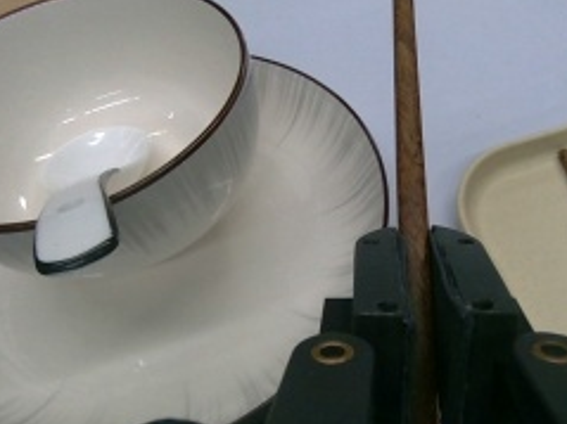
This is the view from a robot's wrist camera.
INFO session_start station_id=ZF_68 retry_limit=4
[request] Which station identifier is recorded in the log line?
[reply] ZF_68
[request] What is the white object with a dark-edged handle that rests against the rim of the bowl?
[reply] It is a spoon.
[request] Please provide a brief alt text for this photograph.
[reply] Robot gripper beside tableware on a pale surface
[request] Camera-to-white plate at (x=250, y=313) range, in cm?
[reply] 19.2 cm
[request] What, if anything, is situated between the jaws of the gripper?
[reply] A brown wooden stick resembling a chopstick
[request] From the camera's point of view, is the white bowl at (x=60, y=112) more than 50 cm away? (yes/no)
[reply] no
